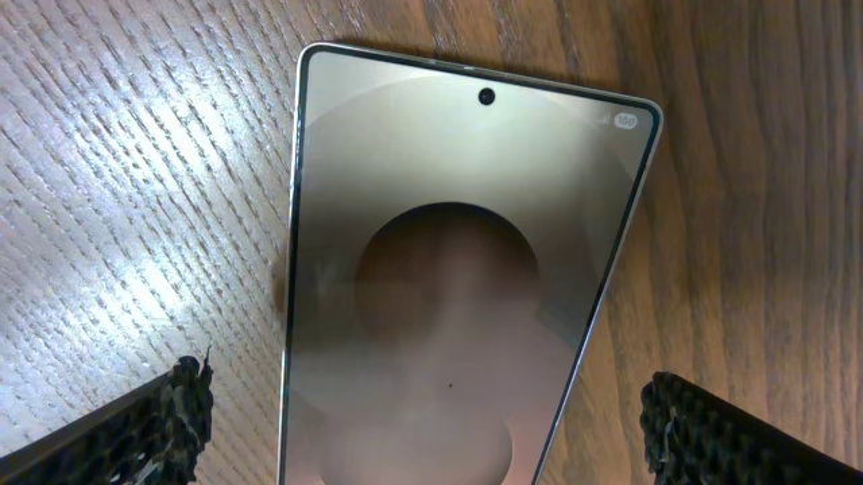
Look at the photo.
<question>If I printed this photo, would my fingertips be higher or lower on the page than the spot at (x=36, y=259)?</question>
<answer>lower</answer>
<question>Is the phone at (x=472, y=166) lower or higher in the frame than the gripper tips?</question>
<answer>higher</answer>
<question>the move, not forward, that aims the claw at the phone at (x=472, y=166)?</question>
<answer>right 0.4 inches / up 1.7 inches</answer>
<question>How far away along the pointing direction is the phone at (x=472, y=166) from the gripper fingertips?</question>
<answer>1.3 inches</answer>
